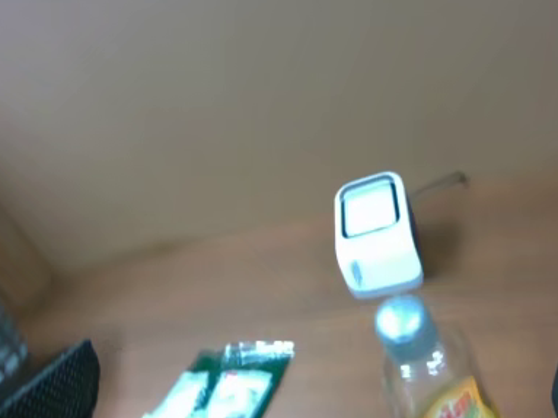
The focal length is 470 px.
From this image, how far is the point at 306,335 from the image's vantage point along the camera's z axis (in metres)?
0.534

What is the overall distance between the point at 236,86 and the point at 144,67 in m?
0.153

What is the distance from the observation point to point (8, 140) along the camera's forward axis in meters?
0.946

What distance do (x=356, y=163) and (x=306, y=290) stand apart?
21.2cm

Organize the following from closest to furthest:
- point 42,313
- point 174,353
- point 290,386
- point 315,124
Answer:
1. point 290,386
2. point 174,353
3. point 315,124
4. point 42,313

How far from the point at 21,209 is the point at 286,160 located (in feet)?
2.101

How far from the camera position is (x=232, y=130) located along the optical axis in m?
0.749

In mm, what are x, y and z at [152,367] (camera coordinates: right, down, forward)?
(-160, 203, 629)

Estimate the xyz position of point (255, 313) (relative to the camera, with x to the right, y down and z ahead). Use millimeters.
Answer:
(-28, 135, 619)

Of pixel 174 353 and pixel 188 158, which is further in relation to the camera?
pixel 188 158

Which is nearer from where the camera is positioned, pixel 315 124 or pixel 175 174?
pixel 315 124

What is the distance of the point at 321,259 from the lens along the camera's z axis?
2.146ft

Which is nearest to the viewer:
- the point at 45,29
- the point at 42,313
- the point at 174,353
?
the point at 174,353

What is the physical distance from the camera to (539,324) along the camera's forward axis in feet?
1.297

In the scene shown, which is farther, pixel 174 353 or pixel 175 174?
pixel 175 174

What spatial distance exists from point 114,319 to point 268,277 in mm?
290

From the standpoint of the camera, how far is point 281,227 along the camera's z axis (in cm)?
80.1

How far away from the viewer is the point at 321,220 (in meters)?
0.757

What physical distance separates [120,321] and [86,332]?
67mm

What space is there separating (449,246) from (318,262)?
185 millimetres

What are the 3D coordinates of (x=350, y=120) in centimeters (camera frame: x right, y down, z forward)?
(10.3, -12.7, 66.6)

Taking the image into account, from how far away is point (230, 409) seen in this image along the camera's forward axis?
47.7 cm

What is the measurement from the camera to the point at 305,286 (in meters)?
0.621
